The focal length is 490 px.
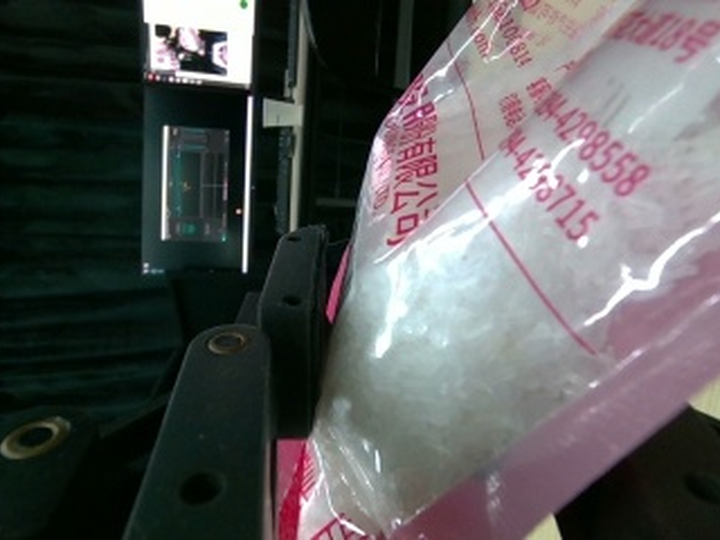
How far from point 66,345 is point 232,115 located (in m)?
1.204

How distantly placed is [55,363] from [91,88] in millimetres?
1125

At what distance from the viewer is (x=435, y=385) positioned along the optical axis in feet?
0.237

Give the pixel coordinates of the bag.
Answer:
(554, 280)

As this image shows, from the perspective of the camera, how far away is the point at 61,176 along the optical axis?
1920 millimetres

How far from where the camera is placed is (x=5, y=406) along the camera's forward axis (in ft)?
6.570

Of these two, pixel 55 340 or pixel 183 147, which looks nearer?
pixel 183 147

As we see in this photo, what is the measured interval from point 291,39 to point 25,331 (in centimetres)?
158.5

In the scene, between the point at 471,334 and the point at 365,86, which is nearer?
the point at 471,334

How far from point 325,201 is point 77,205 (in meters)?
1.040

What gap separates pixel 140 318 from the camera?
202.7 centimetres

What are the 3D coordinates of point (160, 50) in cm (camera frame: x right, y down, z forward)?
(-65.3, -72.0, 158.7)

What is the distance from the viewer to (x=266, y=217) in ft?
5.609

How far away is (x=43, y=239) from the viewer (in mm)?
1942

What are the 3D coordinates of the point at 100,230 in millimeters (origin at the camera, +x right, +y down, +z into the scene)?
(-1054, -160, 1964)

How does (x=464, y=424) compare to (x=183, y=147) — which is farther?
(x=183, y=147)

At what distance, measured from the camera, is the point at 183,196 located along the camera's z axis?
165.8 cm

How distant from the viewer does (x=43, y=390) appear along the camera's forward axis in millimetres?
2012
